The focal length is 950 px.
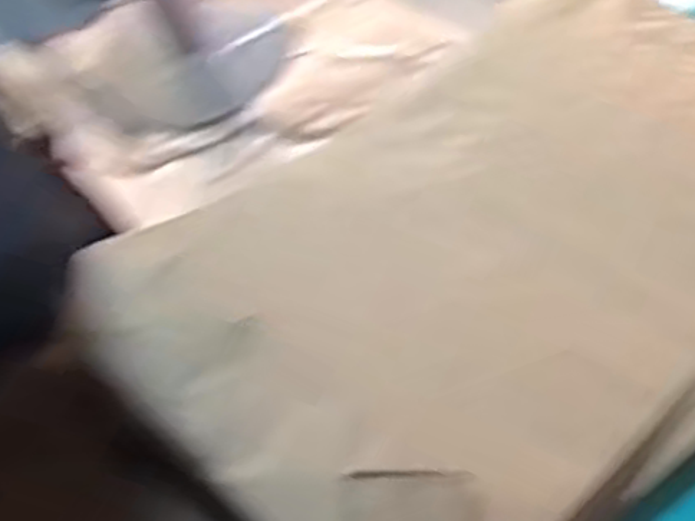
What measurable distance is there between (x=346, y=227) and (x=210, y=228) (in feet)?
0.328

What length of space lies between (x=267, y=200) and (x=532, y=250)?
0.208 m

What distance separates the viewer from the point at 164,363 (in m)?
0.650

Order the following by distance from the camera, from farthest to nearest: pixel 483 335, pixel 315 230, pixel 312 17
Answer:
pixel 312 17 > pixel 315 230 > pixel 483 335

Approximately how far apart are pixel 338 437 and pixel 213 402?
83 millimetres

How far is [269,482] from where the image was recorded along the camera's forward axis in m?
0.563

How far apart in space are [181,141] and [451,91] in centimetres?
106.6

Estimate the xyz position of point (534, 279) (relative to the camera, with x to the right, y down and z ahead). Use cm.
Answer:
(13.7, 1.4, 68.6)

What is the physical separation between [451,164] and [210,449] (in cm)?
32.7

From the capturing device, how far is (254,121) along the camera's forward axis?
6.015 ft

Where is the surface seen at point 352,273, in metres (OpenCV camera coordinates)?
(0.005, 0.009, 0.686)

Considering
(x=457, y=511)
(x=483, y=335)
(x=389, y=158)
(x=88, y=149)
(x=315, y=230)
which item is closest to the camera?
(x=457, y=511)

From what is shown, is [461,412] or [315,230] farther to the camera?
[315,230]

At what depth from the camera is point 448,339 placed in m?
0.639

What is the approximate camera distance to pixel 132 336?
2.175 feet

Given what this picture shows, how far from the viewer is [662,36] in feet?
2.821

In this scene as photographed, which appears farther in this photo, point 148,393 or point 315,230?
point 315,230

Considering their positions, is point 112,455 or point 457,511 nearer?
point 457,511

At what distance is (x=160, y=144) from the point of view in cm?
182.9

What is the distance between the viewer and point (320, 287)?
0.676 meters

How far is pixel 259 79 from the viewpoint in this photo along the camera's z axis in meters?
1.905

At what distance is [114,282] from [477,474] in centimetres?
28.3

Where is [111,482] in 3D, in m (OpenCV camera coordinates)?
(-0.156, 0.150, 0.684)
